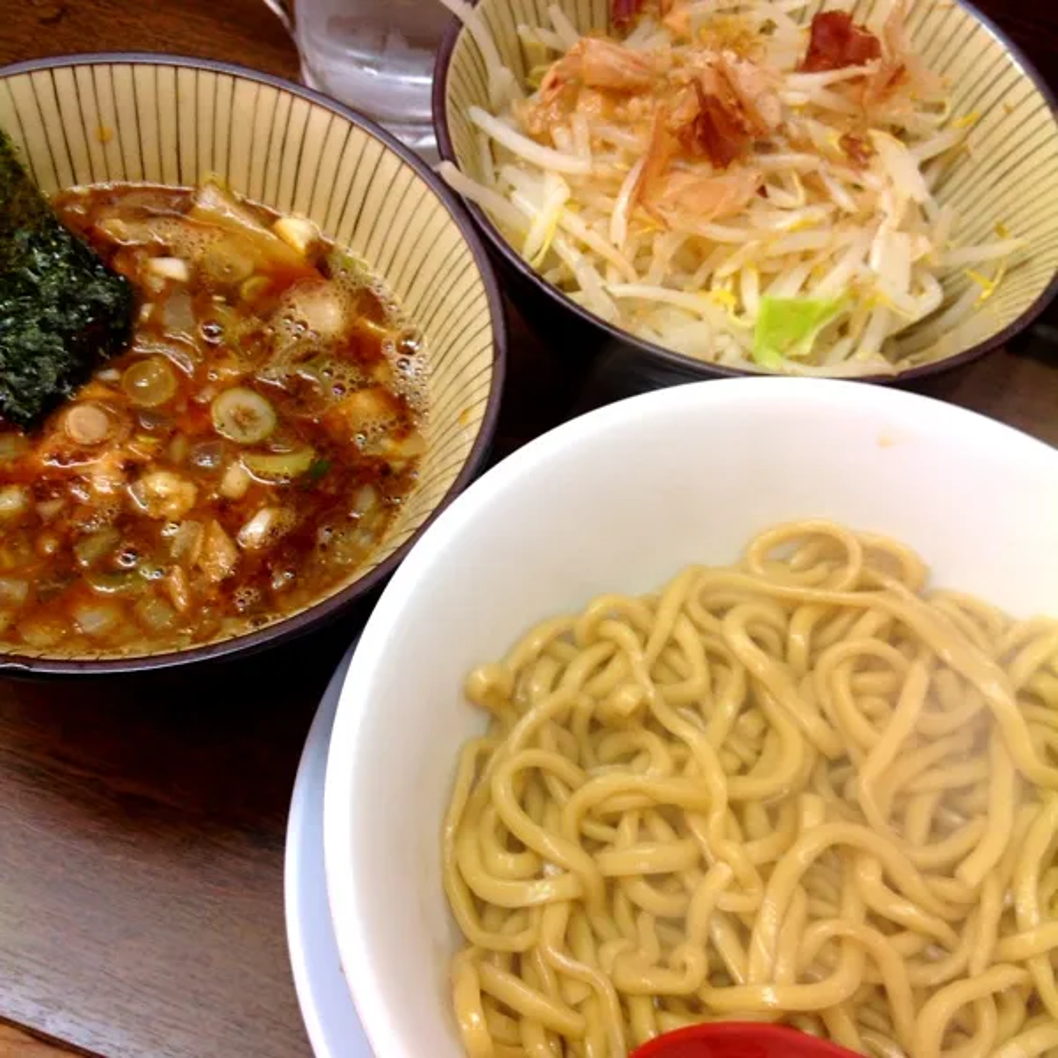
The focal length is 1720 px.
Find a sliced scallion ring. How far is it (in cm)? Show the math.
Location: (242, 417)
Opposite edges: (214, 402), (274, 429)
Size in pixels = √((274 − 214)² + (429 − 402)²) = 66 px
Actual size ≈ 1.7 cm
Depth = focal length × actual size ÷ size in pixels = 1720 × 1.7 ÷ 66 = 44.3 cm
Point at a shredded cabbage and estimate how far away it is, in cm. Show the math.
Location: (790, 328)
Opposite edges: (753, 353), (840, 298)
Size in pixels = √((840 − 753)² + (353 − 298)²) = 103 px
Actual size ≈ 2.9 cm
Depth = focal length × actual size ÷ size in pixels = 1720 × 2.9 ÷ 103 = 48.4 cm
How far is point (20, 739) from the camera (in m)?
0.43
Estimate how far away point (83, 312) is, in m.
0.45
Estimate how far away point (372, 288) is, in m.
0.49
